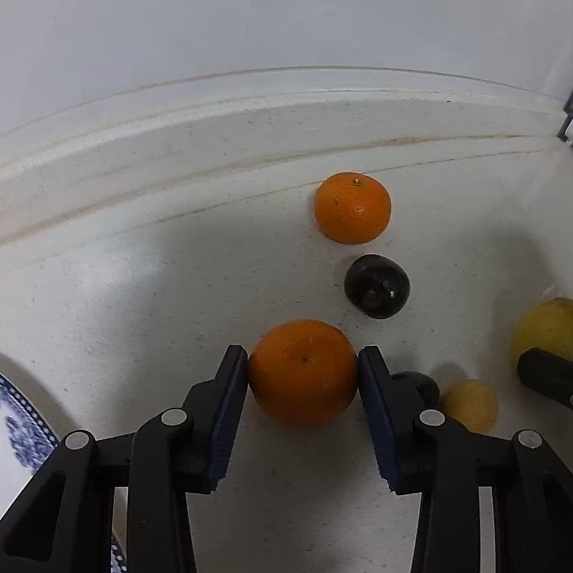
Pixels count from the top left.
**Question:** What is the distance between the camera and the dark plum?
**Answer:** 5.7 inches

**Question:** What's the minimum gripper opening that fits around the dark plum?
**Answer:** 1.2 inches

